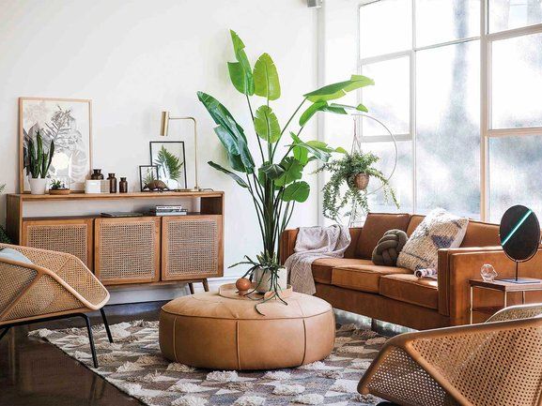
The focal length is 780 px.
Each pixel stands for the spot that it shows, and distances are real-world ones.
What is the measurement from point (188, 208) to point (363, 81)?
2018mm

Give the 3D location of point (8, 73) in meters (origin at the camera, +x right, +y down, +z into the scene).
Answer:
(-2.21, -1.09, 6.54)

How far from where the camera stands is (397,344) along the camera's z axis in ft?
8.27

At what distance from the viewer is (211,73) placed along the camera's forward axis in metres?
7.40

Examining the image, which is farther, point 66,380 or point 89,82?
point 89,82

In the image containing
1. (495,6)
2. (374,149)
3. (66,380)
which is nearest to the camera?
(66,380)

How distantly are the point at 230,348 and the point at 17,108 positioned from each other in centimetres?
335

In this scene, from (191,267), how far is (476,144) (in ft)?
8.81

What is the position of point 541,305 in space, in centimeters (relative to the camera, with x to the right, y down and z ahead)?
(94, 36, 272)

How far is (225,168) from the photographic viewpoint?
7.48 m

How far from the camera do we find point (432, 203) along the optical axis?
712cm

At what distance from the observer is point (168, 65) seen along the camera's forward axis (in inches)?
284

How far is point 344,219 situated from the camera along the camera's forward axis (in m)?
8.03

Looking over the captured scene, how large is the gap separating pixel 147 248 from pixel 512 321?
4.52 m

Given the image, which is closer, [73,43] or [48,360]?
[48,360]

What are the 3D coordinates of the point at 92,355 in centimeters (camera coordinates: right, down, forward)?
(-107, 92, 465)

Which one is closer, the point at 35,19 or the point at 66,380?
the point at 66,380

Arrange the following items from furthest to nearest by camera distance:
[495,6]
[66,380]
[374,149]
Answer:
[374,149], [495,6], [66,380]

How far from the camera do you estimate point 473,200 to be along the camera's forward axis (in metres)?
6.66

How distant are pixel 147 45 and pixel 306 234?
2.28m

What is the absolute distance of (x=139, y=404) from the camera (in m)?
3.83

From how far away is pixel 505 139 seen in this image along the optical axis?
625 centimetres

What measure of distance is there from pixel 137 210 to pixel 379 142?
8.04 feet
